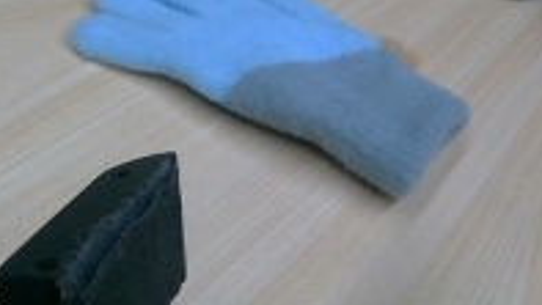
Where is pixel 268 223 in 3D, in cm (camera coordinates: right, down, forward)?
(0.0, 2.1, 17.4)

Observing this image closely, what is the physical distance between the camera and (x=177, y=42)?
0.671 feet

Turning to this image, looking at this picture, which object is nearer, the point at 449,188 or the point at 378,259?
the point at 378,259

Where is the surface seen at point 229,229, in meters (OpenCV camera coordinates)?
(-0.011, 0.022, 0.171)

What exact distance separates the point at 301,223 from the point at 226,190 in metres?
0.02

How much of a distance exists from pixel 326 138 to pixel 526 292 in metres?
0.08

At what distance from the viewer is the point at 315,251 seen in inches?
6.75

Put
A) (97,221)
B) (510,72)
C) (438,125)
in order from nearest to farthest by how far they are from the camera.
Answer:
(97,221) → (438,125) → (510,72)

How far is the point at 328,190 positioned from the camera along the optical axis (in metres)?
0.19

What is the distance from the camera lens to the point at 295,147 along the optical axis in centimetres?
19.7

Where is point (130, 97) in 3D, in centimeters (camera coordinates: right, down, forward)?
(-4.3, -1.7, 19.6)

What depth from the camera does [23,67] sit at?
195 millimetres

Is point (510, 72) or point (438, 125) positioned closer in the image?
point (438, 125)

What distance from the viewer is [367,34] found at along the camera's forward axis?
22.9 centimetres

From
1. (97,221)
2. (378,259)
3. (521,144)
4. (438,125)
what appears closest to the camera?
(97,221)

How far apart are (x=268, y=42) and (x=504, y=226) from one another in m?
0.10

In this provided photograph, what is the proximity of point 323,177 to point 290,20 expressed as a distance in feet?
0.22

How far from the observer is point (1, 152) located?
0.17 metres

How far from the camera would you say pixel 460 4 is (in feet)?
0.93

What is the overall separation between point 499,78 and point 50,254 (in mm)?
223

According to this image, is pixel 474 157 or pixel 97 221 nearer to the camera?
pixel 97 221

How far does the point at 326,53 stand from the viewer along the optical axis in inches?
8.43

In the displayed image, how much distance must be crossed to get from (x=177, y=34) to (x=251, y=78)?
3.2 centimetres
